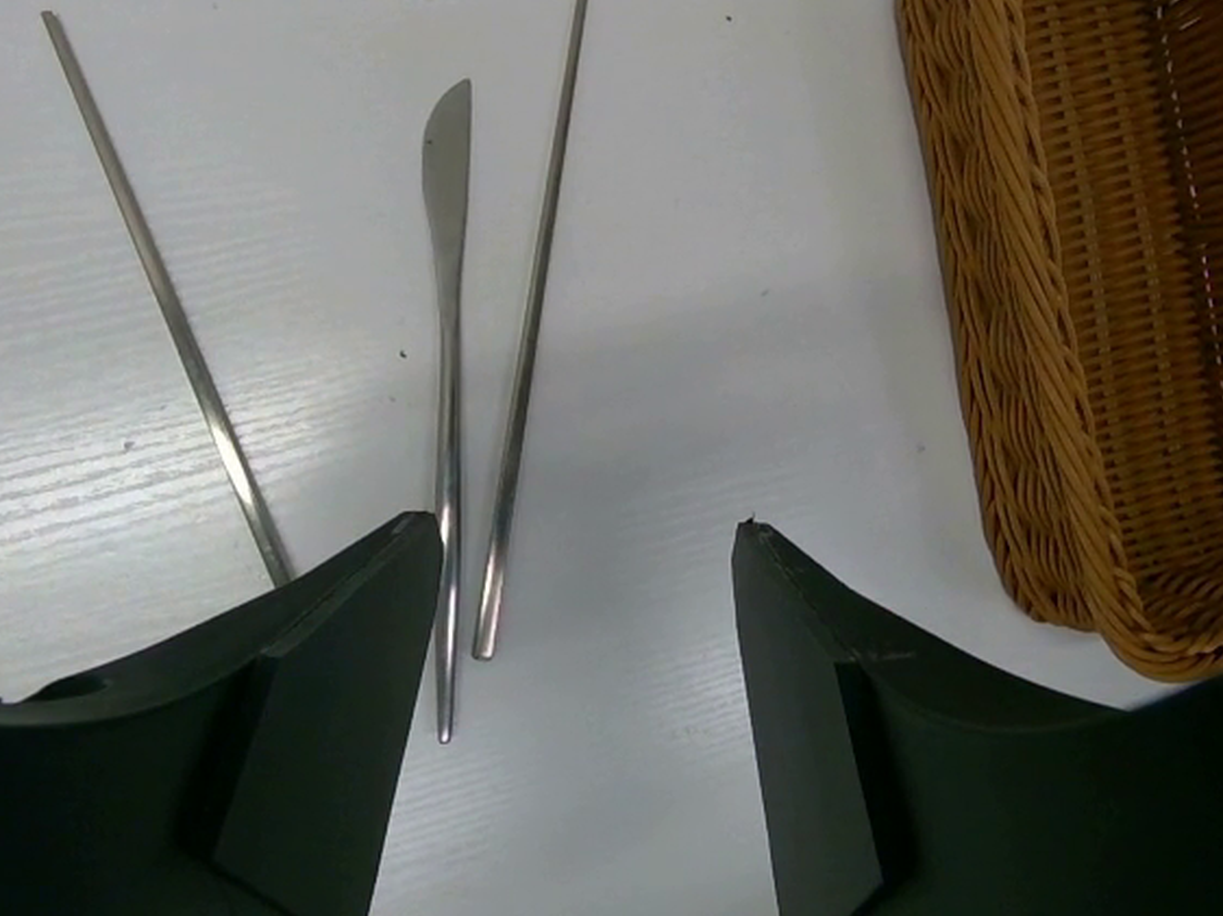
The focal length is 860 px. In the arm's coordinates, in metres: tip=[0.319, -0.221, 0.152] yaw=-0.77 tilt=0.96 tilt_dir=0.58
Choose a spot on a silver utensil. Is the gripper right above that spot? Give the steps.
Silver utensil: at (249, 492)
Going straight down, the gripper lands at: (473, 506)
Offset right in the picture ~ -0.069 m
Offset up in the picture ~ 0.005 m
Picture right, in the arm's axes = (cos(yaw), sin(yaw)) = (cos(-0.77), sin(-0.77)) = (0.718, -0.696)
Picture up, in the arm's axes = (-sin(yaw), cos(yaw)) = (0.696, 0.718)
Move = offset right * picture right + offset up * picture up = -0.069 * (0.718, -0.696) + 0.005 * (0.696, 0.718) = (-0.046, 0.052) m
Target = tip + move = (0.319, -0.221) + (-0.046, 0.052) = (0.273, -0.169) m
Length of the move = sqrt((-0.046)**2 + 0.052**2) = 0.069 m
Lined up (within 0.02 m)? 0.069 >= 0.02, so no
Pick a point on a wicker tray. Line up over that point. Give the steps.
Wicker tray: at (1104, 57)
Going straight down, the gripper lands at: (473, 506)
Offset right in the picture ~ 0.249 m
Offset up in the picture ~ 0.180 m
Picture right, in the arm's axes = (cos(yaw), sin(yaw)) = (cos(-0.77), sin(-0.77)) = (0.718, -0.696)
Picture up, in the arm's axes = (-sin(yaw), cos(yaw)) = (0.696, 0.718)
Move = offset right * picture right + offset up * picture up = 0.249 * (0.718, -0.696) + 0.180 * (0.696, 0.718) = (0.304, -0.044) m
Target = tip + move = (0.319, -0.221) + (0.304, -0.044) = (0.623, -0.265) m
Length of the move = sqrt(0.304**2 + (-0.044)**2) = 0.307 m
Lined up to begin with (within 0.02 m)? 0.307 >= 0.02, so no
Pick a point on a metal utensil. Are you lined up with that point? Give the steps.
Metal utensil: at (451, 118)
Going straight down, the gripper lands at: (473, 506)
Offset right in the picture ~ -0.010 m
Offset up in the picture ~ 0.127 m
Picture right, in the arm's axes = (cos(yaw), sin(yaw)) = (cos(-0.77), sin(-0.77)) = (0.718, -0.696)
Picture up, in the arm's axes = (-sin(yaw), cos(yaw)) = (0.696, 0.718)
Move = offset right * picture right + offset up * picture up = -0.010 * (0.718, -0.696) + 0.127 * (0.696, 0.718) = (0.081, 0.098) m
Target = tip + move = (0.319, -0.221) + (0.081, 0.098) = (0.400, -0.123) m
Length of the move = sqrt(0.081**2 + 0.098**2) = 0.127 m
Lined up (within 0.02 m)? 0.127 >= 0.02, so no
